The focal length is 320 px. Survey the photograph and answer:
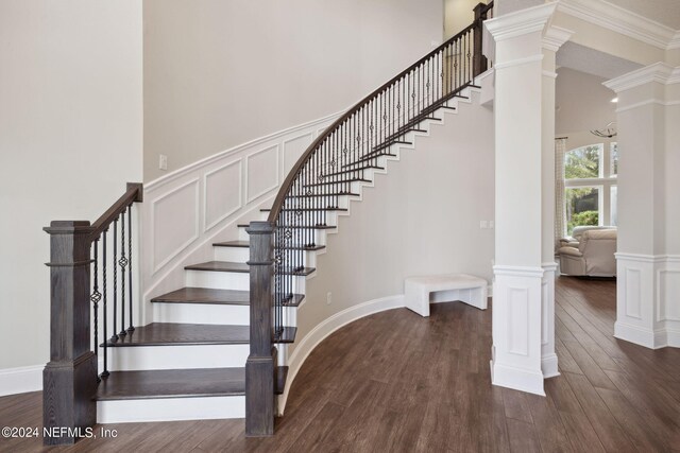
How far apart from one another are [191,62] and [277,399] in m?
3.04

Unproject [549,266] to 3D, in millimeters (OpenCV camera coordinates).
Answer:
(1574, 303, 2365)

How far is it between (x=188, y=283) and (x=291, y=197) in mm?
1227

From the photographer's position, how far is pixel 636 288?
312 centimetres

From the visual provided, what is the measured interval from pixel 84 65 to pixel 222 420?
2725mm

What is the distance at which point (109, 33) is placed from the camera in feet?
7.93

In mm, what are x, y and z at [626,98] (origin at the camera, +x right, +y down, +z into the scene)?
(2924, -1313, 3221)

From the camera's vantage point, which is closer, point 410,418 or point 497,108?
point 410,418

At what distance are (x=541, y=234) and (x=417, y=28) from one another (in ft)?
16.6

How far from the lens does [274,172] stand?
408 cm

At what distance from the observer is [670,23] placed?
291 centimetres

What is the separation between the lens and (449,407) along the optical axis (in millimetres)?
2029

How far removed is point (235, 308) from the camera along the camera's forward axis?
2420 millimetres

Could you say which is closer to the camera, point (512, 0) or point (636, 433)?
point (636, 433)

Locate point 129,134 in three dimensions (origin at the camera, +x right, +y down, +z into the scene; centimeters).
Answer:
(-164, -72, 246)

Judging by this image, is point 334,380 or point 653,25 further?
point 653,25

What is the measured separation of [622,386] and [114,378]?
351 cm

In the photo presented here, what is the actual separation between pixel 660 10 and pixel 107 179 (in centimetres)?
481

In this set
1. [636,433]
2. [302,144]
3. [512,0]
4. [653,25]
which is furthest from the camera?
[302,144]

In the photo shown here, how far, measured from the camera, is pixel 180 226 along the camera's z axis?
2865mm

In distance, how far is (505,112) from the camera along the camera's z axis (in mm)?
2357

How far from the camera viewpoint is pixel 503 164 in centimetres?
237

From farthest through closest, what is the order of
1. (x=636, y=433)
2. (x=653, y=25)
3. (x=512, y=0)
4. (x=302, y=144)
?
(x=302, y=144)
(x=653, y=25)
(x=512, y=0)
(x=636, y=433)
